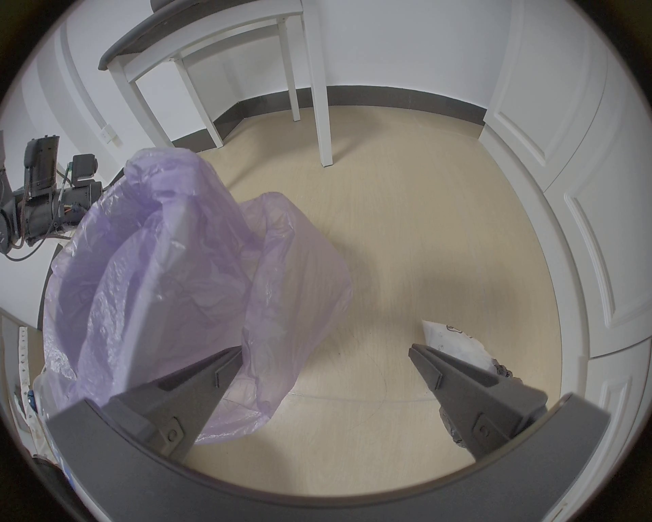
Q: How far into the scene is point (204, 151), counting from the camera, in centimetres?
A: I'd estimate 57.3 cm.
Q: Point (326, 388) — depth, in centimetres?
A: It's 22.2 cm away.
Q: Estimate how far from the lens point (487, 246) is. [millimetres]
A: Somewhere near 288 mm.
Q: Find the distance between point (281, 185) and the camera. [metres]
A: 0.407 m from the camera.
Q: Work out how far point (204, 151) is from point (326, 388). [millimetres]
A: I'd say 894 mm.
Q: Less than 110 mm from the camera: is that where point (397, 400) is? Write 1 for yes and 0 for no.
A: 0
